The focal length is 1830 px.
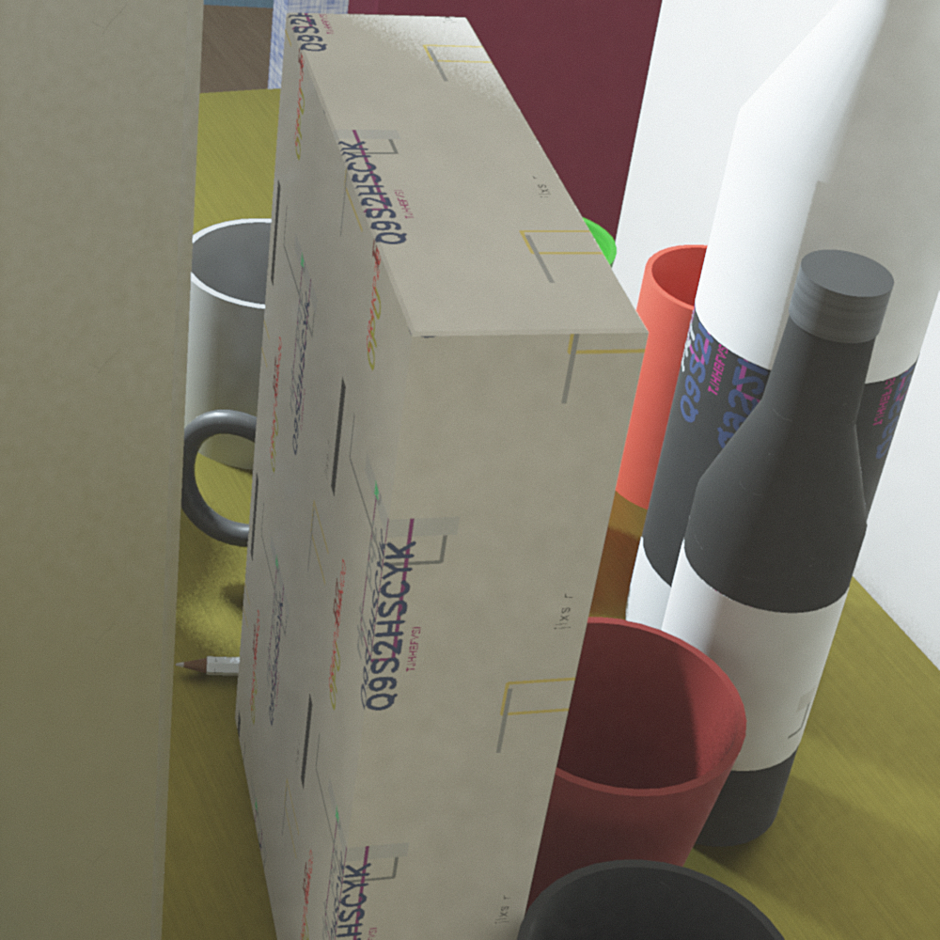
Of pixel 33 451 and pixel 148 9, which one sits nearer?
pixel 148 9

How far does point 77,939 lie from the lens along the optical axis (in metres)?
0.517

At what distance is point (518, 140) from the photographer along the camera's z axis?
0.494 meters

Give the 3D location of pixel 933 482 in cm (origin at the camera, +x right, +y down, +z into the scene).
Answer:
(27.9, 0.8, 110.2)

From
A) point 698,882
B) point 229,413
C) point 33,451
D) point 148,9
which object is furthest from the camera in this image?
point 229,413

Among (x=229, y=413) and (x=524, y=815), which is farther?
(x=229, y=413)

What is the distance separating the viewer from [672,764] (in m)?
0.644

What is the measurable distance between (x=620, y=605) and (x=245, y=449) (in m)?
0.187

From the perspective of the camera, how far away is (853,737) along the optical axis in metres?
0.750

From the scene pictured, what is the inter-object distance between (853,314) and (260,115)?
2.165 ft

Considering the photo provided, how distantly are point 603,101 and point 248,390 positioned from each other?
2175 mm

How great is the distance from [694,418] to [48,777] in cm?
32.2

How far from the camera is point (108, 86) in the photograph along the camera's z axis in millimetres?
370

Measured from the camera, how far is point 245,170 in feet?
3.583

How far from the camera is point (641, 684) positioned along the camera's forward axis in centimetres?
64.3

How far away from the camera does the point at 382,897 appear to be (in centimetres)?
51.5

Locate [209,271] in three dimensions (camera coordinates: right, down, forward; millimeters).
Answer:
(-123, -93, 861)
